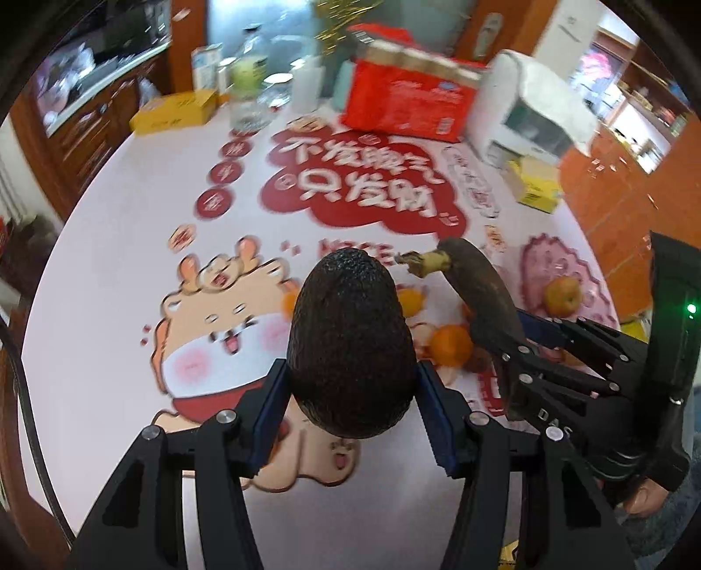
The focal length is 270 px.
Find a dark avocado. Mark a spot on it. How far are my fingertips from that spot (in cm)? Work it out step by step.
Where the fingertips would meet: at (348, 367), depth ≈ 13.1 cm
Dark avocado: at (351, 357), depth ≈ 8.9 cm
Ahead = object depth − fingertip depth = 8.9 − 13.1 = -4.2 cm
Right of the fingertips ≈ 0.1 cm
Down from the fingertips ≈ -1.5 cm
Straight-line distance = √(ahead² + right² + down²) = √((-4.2)² + 0.1² + (-1.5)²) = 4.5 cm
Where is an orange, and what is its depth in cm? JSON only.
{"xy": [451, 343], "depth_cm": 25.2}
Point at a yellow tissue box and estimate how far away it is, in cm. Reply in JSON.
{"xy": [534, 181], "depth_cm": 43.7}
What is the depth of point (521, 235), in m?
0.415
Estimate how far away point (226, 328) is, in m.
0.246
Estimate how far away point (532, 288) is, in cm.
33.6
